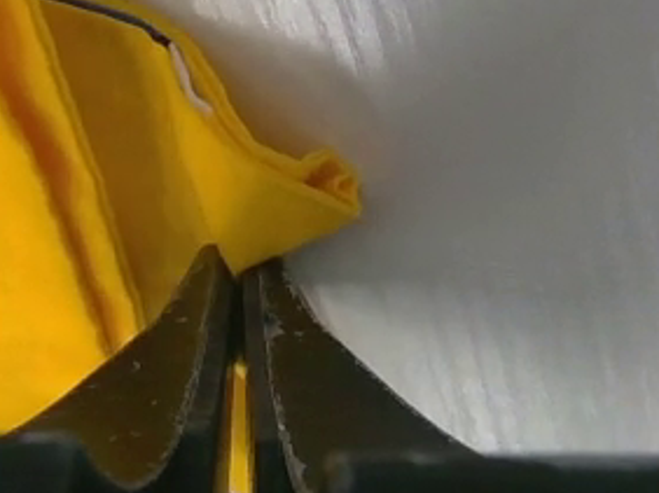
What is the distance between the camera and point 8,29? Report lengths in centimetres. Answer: 12.3 cm
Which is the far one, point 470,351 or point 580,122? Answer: Point 470,351
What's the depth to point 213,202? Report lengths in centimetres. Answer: 13.0 cm
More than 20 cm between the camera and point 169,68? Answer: No
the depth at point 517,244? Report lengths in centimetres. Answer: 12.2 cm
